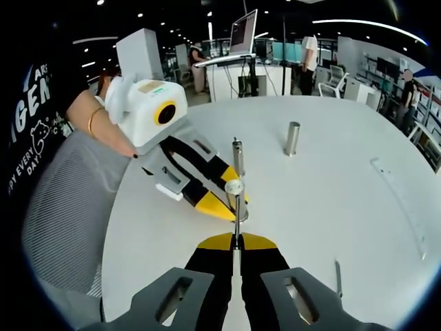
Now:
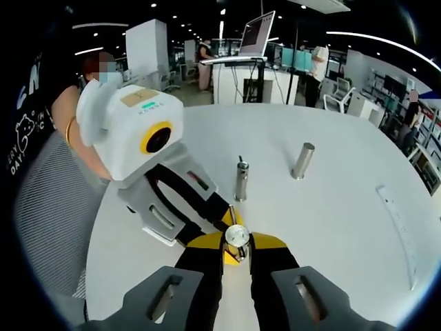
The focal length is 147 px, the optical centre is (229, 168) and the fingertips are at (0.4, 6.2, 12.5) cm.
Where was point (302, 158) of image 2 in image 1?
[290, 135]
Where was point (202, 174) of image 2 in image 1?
[205, 142]
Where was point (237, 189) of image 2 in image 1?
[235, 165]
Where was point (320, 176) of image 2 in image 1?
[311, 152]
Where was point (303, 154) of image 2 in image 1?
[291, 132]
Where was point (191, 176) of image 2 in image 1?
[196, 144]
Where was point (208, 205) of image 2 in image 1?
[210, 165]
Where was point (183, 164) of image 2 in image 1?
[190, 135]
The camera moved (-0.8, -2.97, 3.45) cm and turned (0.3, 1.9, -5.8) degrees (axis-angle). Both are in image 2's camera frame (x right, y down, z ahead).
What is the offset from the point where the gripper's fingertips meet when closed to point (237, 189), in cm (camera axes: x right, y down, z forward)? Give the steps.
Same point in image 1: (235, 165)
Lens distortion: small
Corrected for the turn = (235, 165) rotated by (-0.3, -1.9, 5.8) degrees = (230, 166)
Disparity in y = 166 - 189 = -23 px
Pixels from centre = 166 - 168 = -2 px
Depth = (focal length · move down - pixels from centre · move ahead) / disparity = (147 · (-2.97) - (-2) · 3.45) / (-23) = (-436.59 - (-6.9)) / (-23) = -429.69 / (-23) = 18.7 cm
Right of the camera = (x - centre x) · depth / focal length = (237 - 229) · 18.7 / 147 = 1.0 cm
Down from the camera = (y - centre y) · depth / focal length = (189 - 168) · 18.7 / 147 = 2.7 cm
Offset = (right, down, depth) - fingertips = (1.0, 2.7, 18.7) - (0.4, 6.2, 12.5) = (0.6, -3.5, 6.2) cm
Between the fingers? no
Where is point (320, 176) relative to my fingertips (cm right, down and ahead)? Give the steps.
Same point in image 1: (311, 152)
Lens distortion: too large to triangulate
Estimated depth ≈ 23.5 cm
Right of the camera ≈ 17.0 cm
Down from the camera ≈ 1.6 cm
Offset = (right, down, depth) - fingertips = (17.0, 1.6, 23.5) - (0.4, 6.2, 12.5) = (16.6, -4.6, 11.0) cm
Between the fingers? no
